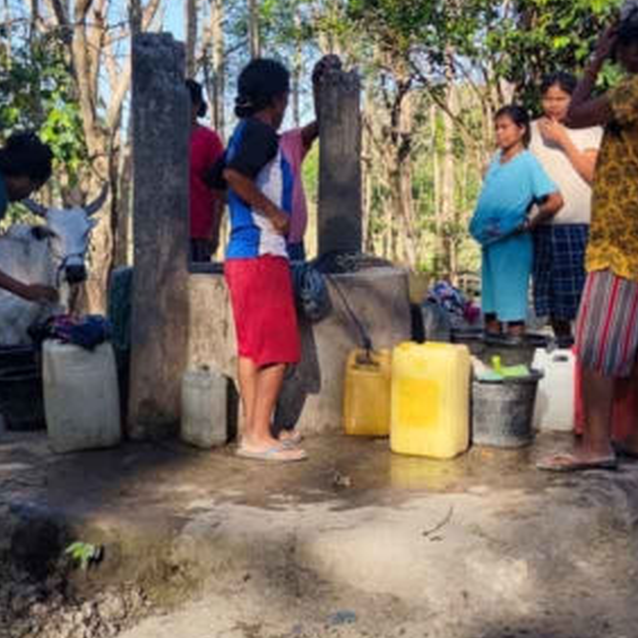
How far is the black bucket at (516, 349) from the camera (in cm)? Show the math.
Edge pixels: (477, 341), (549, 341)
True span ≈ 35.8 cm
Apparent span = 549 - 477 = 72 px
Focal length ≈ 1080 px
Distance from the camera = focal length × true span / apparent span = 1080 × 35.8 / 72 = 537.0 cm
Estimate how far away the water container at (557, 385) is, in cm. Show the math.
Edge pixels: (554, 348), (554, 432)
True span ≈ 39.2 cm
Apparent span = 432 - 348 = 84 px
Distance from the camera = focal length × true span / apparent span = 1080 × 39.2 / 84 = 504.0 cm
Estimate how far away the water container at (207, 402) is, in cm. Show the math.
Edge pixels: (207, 366), (207, 448)
True span ≈ 36.7 cm
Apparent span = 448 - 366 = 82 px
Distance from the camera = focal length × true span / apparent span = 1080 × 36.7 / 82 = 483.4 cm
